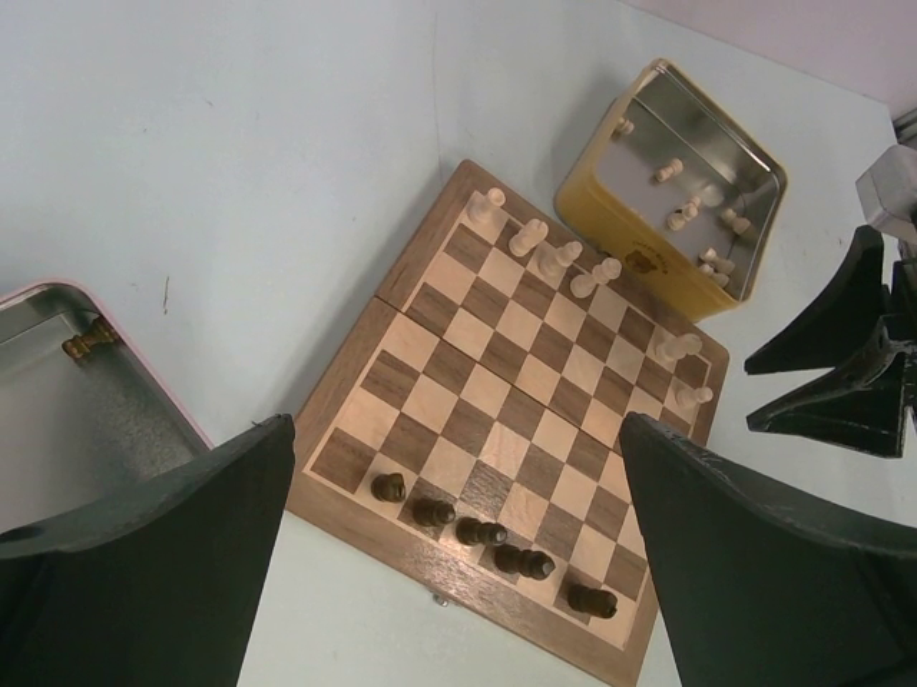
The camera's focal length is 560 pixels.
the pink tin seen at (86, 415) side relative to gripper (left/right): left
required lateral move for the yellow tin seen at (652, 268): right
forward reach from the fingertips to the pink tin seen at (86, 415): 8.6 cm
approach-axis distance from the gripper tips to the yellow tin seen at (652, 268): 27.4 cm
